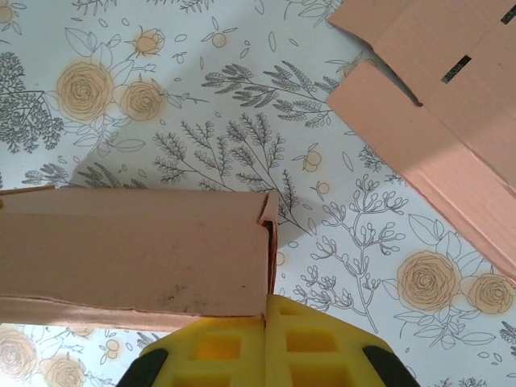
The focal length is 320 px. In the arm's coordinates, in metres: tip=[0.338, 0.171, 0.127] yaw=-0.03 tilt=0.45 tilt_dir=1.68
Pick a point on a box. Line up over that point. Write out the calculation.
Box: pixel (155, 260)
Going straight down, the gripper lands at: (274, 248)
Offset right in the image ~ -0.032 m
Offset up in the image ~ 0.017 m (measured parallel to the ground, though from here the point appears below the landing spot)
Image right, in the arm's axes = (cos(yaw), sin(yaw)) = (cos(-0.03), sin(-0.03)) = (1.000, -0.030)
Image up, in the arm's axes = (-sin(yaw), cos(yaw)) = (0.030, 1.000)
Move = offset right * image right + offset up * image up = -0.032 * (1.000, -0.030) + 0.017 * (0.030, 1.000) = (-0.031, 0.018) m
New position = tip + move = (0.338, 0.171) + (-0.031, 0.018) = (0.307, 0.189) m
Distance to move = sqrt((-0.031)**2 + 0.018**2) = 0.036 m
Lined up before the move (within 0.02 m)? 0.036 >= 0.02, so no
